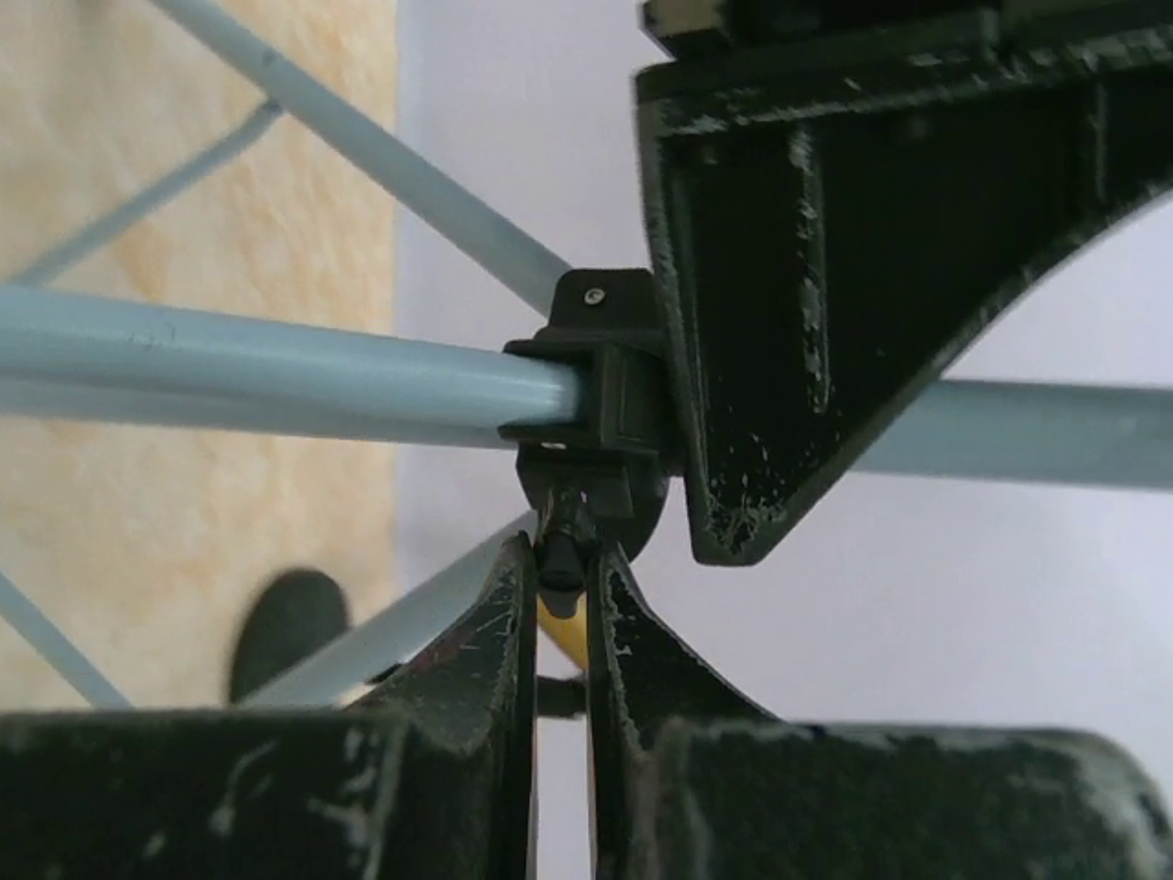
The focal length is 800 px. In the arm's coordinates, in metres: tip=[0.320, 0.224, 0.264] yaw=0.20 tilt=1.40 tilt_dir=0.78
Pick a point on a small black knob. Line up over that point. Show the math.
Small black knob: pixel (561, 550)
Where the gripper would land: left of the picture
Error right in the picture ≈ -0.014 m, after correcting for the viewing angle (in raw pixels, the point is right of the landing spot)
Error up in the picture ≈ 0.008 m
Picture right, in the arm's axes = (cos(yaw), sin(yaw)) = (cos(0.20), sin(0.20)) = (0.980, 0.199)
Picture up, in the arm's axes = (-sin(yaw), cos(yaw)) = (-0.199, 0.980)
Move = error right × picture right + error up × picture up = -0.014 × (0.980, 0.199) + 0.008 × (-0.199, 0.980) = (-0.015, 0.005) m
Target = tip + move = (0.320, 0.224) + (-0.015, 0.005) = (0.305, 0.229) m
Distance to move = √((-0.015)² + 0.005²) = 0.016 m
Already lined up (within 0.02 m)? 0.016 < 0.02, so yes
